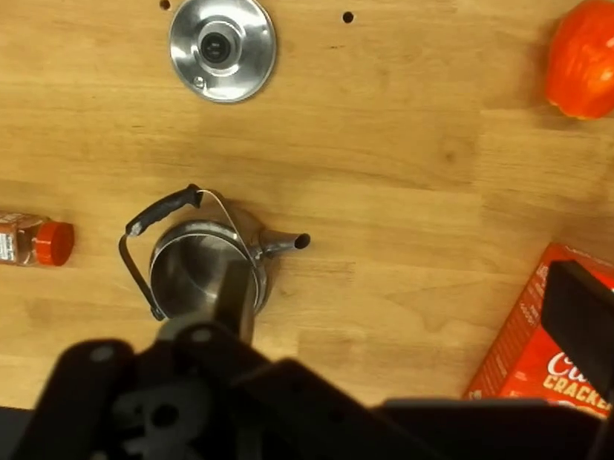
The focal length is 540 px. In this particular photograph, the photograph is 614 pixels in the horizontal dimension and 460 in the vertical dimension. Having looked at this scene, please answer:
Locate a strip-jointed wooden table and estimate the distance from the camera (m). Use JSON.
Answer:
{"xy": [393, 150], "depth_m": 0.494}

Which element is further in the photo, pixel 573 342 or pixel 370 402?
pixel 370 402

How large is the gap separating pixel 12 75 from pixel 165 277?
23.9cm

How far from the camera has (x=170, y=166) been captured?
1.704 feet

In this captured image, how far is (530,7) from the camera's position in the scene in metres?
0.444

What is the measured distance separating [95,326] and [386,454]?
22.53 inches

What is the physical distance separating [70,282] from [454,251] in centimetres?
39.4

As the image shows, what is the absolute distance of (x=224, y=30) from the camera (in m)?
0.455

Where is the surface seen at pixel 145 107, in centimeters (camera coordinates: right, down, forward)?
(-15.0, -11.3, 50.3)

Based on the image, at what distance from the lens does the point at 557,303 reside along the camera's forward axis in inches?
6.12

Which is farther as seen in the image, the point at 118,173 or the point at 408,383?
the point at 408,383

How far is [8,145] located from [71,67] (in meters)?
0.104

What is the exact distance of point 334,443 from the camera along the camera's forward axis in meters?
0.078

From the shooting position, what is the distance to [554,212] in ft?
1.637

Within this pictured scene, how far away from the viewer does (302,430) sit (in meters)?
0.081

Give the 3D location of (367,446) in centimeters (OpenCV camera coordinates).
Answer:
(0.8, 3.0, 7.6)

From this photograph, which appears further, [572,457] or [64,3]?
[64,3]

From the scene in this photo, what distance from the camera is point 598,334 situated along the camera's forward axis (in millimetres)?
134
